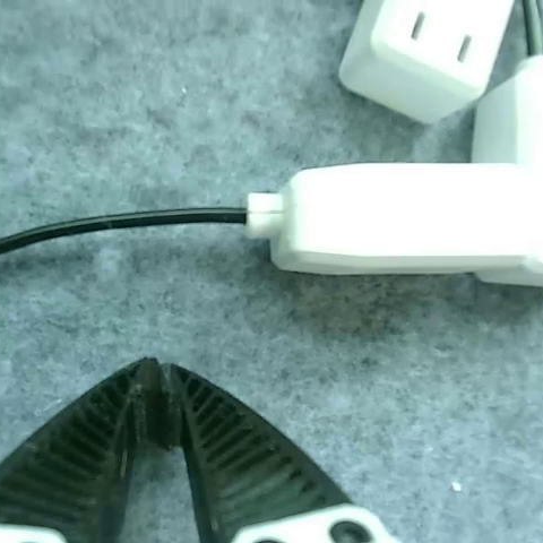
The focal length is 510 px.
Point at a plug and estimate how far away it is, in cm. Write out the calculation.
Pixel: (419, 57)
Edge pixels: (356, 24), (491, 69)
Apparent size = √((491 - 356)² + (69 - 24)²) = 142 px
Actual size ≈ 3.3 cm
Depth = focal length · actual size / apparent size = 510 · 3.3 / 142 = 11.9 cm
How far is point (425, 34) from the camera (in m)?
0.113
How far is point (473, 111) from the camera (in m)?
0.135
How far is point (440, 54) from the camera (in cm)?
11.3
